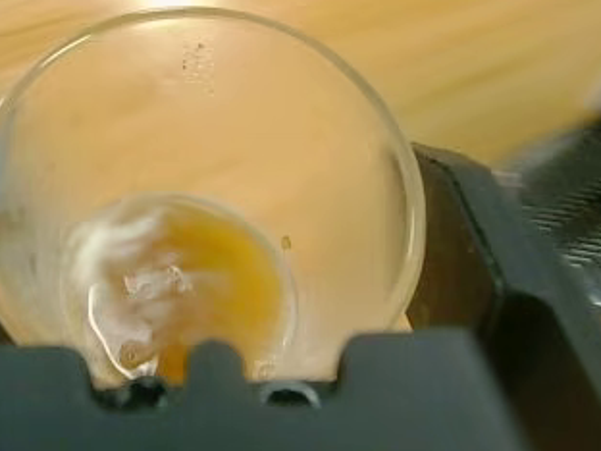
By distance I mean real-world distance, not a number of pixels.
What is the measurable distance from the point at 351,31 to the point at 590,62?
13.8 centimetres

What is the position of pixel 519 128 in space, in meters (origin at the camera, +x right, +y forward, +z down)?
(0.115, 0.333, -0.052)

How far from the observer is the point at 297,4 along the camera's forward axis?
346mm

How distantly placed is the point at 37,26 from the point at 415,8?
0.730ft

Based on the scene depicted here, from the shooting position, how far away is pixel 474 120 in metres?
0.330

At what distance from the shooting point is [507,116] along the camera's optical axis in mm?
335

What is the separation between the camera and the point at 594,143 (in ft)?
0.988

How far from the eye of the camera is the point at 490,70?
0.348 m

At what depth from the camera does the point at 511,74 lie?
1.146 ft

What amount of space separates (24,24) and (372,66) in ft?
0.652

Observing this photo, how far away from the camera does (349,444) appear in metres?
0.050

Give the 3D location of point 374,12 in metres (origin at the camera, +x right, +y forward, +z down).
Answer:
(0.043, 0.354, -0.127)

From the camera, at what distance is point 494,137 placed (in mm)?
327

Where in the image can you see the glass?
(193, 191)
